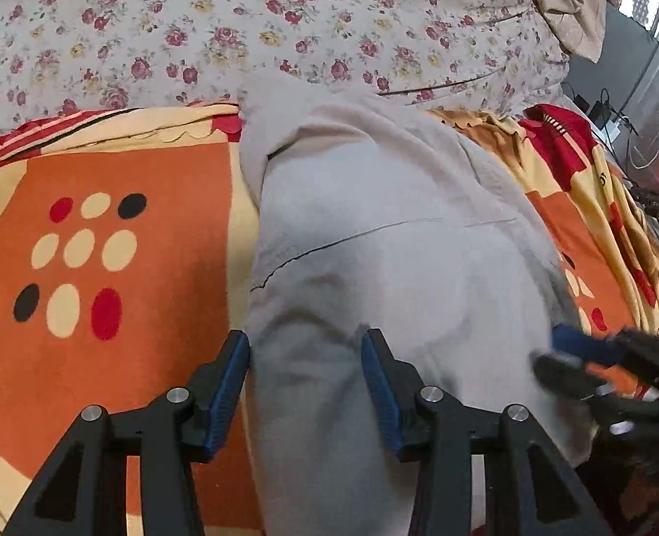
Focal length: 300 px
Question: Estimate depth: the spot at (172, 238). Report lengths in millimetres. Roughly is fine. Write numbers in words.
Answer: One hundred ninety-nine millimetres.

Question: The spot at (504, 230) or the spot at (434, 489): which one is farther away from the camera?
Answer: The spot at (504, 230).

Question: Camera-to-spot at (394, 323) range? Report lengths in millimetres. Roughly is fine. Write numbers in words.
Answer: One hundred twenty-eight millimetres.

Question: which is deeper the spot at (505, 101) or the spot at (247, 489)
Answer: The spot at (505, 101).

